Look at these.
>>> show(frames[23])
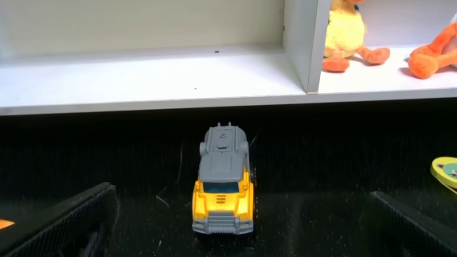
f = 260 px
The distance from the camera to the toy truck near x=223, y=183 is 22.7 centimetres.
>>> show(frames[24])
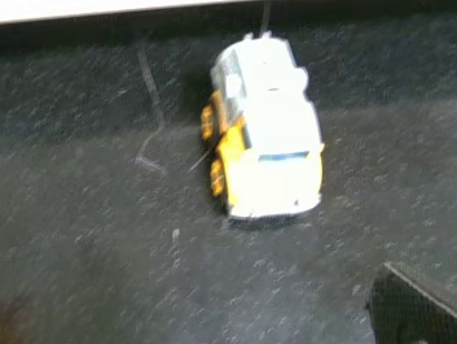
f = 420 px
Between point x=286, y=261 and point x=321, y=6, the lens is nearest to point x=286, y=261.
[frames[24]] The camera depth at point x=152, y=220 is 27.8 centimetres.
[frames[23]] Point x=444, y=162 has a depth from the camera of 29.7 centimetres.
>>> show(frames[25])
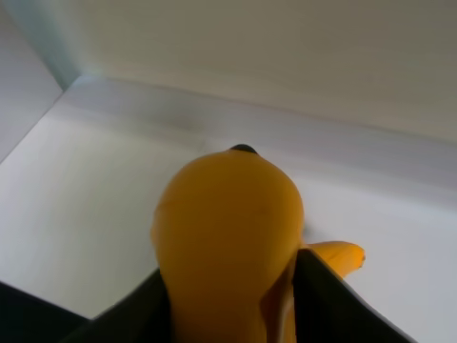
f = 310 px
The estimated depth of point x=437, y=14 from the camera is 16.5 centimetres.
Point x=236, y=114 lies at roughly 26.4 centimetres from the camera.
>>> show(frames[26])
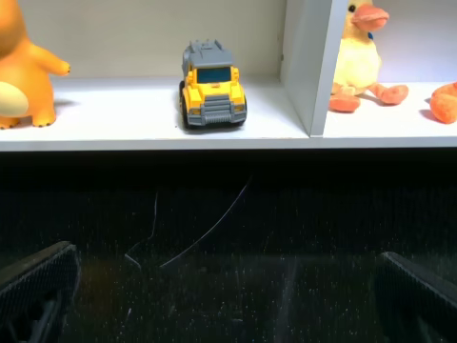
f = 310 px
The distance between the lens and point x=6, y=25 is 25.8 centimetres.
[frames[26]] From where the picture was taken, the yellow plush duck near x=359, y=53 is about 33.9 centimetres away.
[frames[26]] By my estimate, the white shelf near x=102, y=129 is 31.0 centimetres from the camera.
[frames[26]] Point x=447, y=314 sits 7.1 centimetres from the camera.
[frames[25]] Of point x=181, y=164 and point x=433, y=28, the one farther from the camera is point x=181, y=164.
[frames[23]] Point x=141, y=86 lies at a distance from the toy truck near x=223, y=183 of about 18.4 centimetres.
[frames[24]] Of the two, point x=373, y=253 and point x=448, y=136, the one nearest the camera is point x=373, y=253.
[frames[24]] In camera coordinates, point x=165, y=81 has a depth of 33.1 centimetres.
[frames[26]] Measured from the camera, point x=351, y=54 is 33.8 centimetres away.
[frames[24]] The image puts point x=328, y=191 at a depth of 30.8 centimetres.
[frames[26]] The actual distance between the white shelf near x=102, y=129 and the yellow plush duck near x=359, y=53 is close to 28.4 centimetres.
